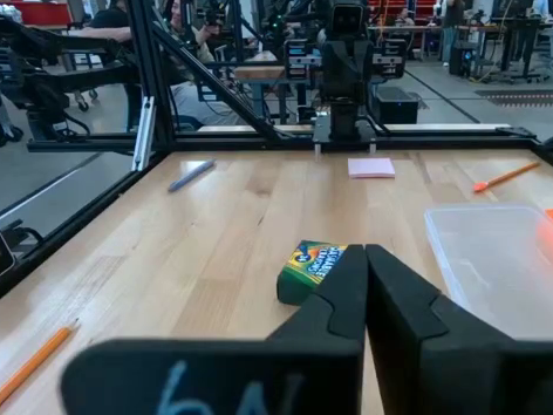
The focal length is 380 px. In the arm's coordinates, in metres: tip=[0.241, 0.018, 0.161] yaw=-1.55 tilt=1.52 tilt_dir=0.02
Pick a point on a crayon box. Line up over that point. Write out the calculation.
Crayon box: at (309, 269)
Going straight down, the gripper lands: below the image
Offset right in the image ≈ -0.030 m
Offset up in the image ≈ 0.210 m
Image right, in the arm's axes = (cos(yaw), sin(yaw)) = (cos(-1.55), sin(-1.55)) = (0.021, -1.000)
Image up, in the arm's axes = (-sin(yaw), cos(yaw)) = (1.000, 0.021)
Move = offset right × image right + offset up × image up = -0.030 × (0.021, -1.000) + 0.210 × (1.000, 0.021) = (0.209, 0.034) m
Goal = tip + move = (0.241, 0.018) + (0.209, 0.034) = (0.450, 0.052) m
Distance to move = √(0.209² + 0.034²) = 0.212 m
Lined up before the move (within 0.02 m)? 0.212 ≥ 0.02, so no
